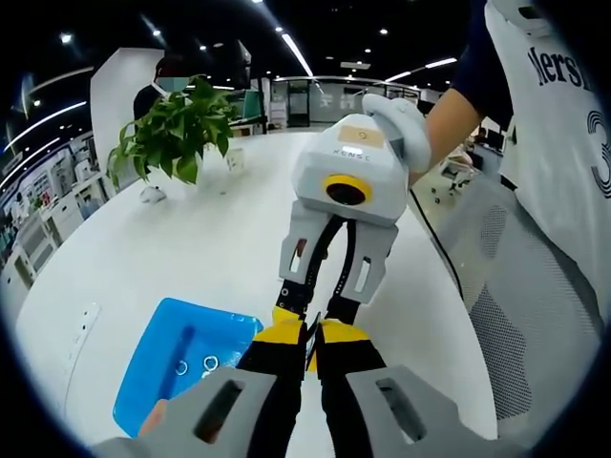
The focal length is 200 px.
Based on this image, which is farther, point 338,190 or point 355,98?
point 355,98

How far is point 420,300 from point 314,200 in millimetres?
207

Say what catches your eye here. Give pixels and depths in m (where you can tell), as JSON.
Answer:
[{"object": "potted plant", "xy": [172, 135]}, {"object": "washers", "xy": [212, 363], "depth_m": 0.160}, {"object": "container", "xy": [152, 383]}]

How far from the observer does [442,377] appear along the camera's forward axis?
0.441 ft

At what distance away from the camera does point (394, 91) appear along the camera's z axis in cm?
466.5

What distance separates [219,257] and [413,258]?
1.052 feet

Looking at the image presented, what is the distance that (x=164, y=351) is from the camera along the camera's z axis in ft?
0.48

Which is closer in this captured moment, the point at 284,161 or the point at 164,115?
the point at 164,115

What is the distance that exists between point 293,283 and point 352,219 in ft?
0.22

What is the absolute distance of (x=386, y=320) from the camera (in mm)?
210

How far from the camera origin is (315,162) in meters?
0.10

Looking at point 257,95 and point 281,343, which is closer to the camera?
point 281,343

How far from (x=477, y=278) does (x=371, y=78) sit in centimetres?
663.9

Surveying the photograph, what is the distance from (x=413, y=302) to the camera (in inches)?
8.89

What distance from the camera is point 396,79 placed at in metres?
4.41

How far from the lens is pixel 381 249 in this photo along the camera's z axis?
14.4 cm

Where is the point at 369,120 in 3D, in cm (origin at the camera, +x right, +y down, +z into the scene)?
(3.8, -6.7, 10.7)

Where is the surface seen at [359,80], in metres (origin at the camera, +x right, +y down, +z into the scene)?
(1.529, -4.510, 4.733)
